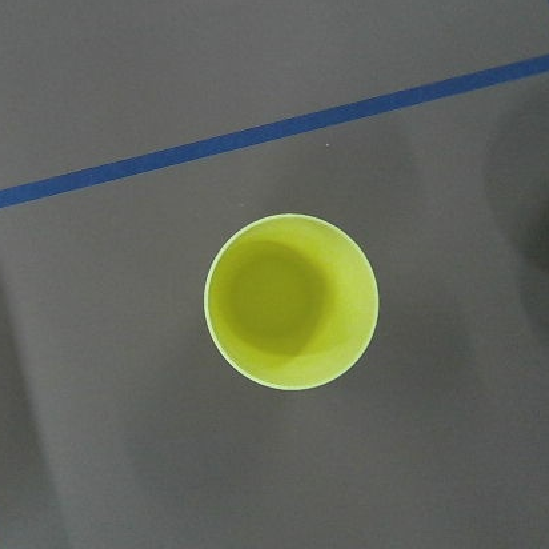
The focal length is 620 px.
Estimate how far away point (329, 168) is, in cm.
35.2
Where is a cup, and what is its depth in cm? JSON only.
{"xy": [292, 299], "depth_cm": 33.4}
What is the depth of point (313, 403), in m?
0.338
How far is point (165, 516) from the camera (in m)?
0.333
